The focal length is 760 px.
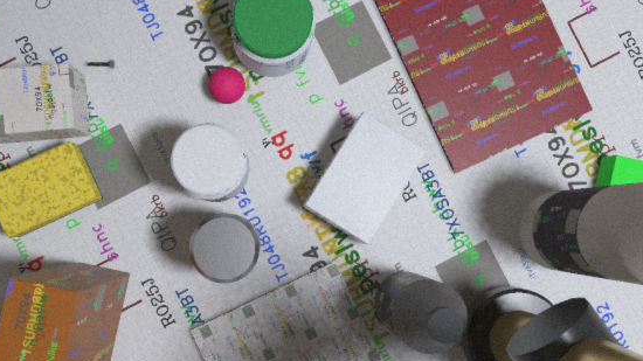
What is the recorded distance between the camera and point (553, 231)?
75.0cm

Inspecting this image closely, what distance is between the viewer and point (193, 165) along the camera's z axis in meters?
0.70

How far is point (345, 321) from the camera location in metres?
0.82

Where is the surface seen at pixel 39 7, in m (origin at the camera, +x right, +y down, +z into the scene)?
(-0.308, -0.189, 0.824)

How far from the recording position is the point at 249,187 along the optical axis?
83.0 cm

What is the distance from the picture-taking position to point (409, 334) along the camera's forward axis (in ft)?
2.26

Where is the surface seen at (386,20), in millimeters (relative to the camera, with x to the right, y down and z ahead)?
(70, -174, 841)

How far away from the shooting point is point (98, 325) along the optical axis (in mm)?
699

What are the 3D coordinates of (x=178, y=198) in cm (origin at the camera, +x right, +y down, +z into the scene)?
(-15.6, 1.9, 82.4)

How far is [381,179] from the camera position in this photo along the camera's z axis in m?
0.79

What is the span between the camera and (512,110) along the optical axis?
0.84 metres

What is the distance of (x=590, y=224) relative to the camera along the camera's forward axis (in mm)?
667
